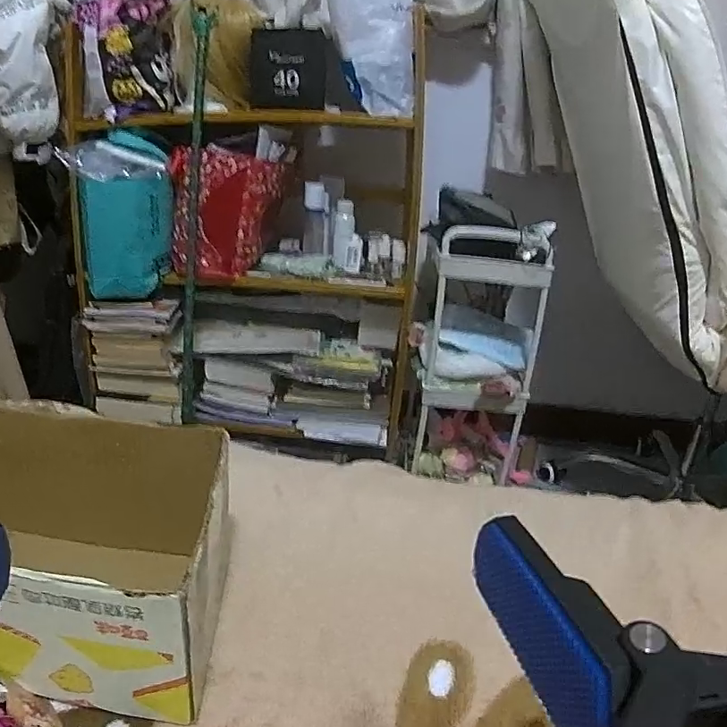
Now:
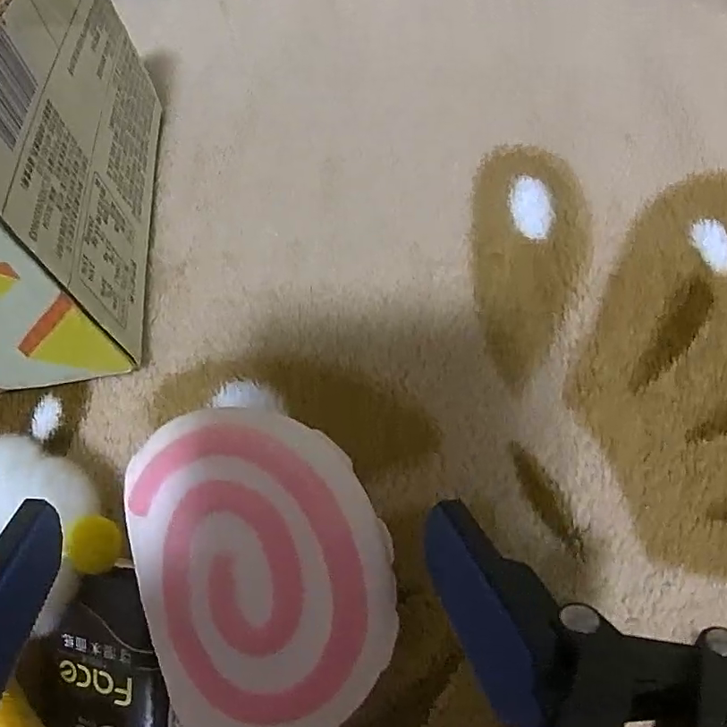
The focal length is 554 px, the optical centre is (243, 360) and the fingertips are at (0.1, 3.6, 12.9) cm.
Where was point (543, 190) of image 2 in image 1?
[450, 669]
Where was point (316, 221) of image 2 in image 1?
[313, 665]
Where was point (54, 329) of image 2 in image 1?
[164, 690]
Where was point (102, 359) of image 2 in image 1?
[176, 713]
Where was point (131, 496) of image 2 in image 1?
out of view
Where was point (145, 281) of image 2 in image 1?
[204, 676]
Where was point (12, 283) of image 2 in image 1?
[166, 664]
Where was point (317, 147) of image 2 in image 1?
[322, 618]
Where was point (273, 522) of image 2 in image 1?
out of view
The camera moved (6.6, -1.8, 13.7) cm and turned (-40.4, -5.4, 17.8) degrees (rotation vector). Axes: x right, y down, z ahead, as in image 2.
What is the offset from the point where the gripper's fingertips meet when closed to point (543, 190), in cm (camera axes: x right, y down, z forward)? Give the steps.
Match in image 1: (450, 669)
Lens distortion: too large to triangulate
Depth by eye ≈ 17.4 cm
Right of the camera ≈ 11.0 cm
Down from the camera ≈ -6.2 cm
Offset = (right, down, depth) − fingertips = (11.0, -6.2, 17.4) − (0.1, 3.6, 12.9) = (10.9, -9.8, 4.5) cm
Between the fingers? no
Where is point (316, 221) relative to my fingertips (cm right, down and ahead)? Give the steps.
Match in image 1: (313, 665)
Lens distortion: too large to triangulate
Depth by eye ≈ 19.6 cm
Right of the camera ≈ 2.6 cm
Down from the camera ≈ -5.1 cm
Offset = (right, down, depth) − fingertips = (2.6, -5.1, 19.6) − (0.1, 3.6, 12.9) = (2.5, -8.7, 6.7) cm
Between the fingers? no
